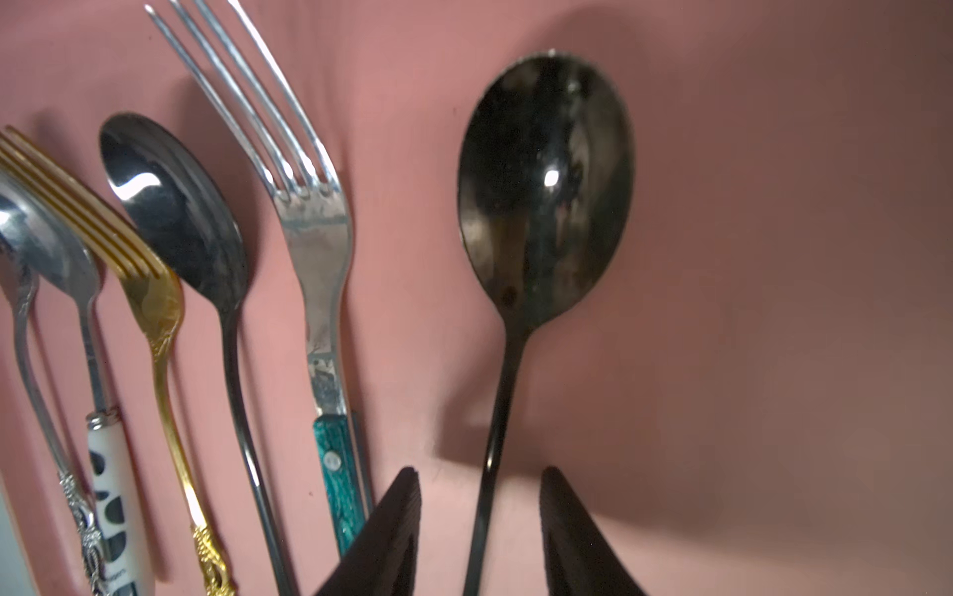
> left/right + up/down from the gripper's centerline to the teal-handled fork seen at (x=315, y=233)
left 0.051 m / up 0.058 m
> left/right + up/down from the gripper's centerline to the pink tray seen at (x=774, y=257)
right 0.067 m / up 0.061 m
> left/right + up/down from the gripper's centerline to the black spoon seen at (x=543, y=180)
right 0.014 m / up 0.076 m
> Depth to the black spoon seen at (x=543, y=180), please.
0.073 m
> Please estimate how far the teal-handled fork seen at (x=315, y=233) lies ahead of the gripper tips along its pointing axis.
0.037 m
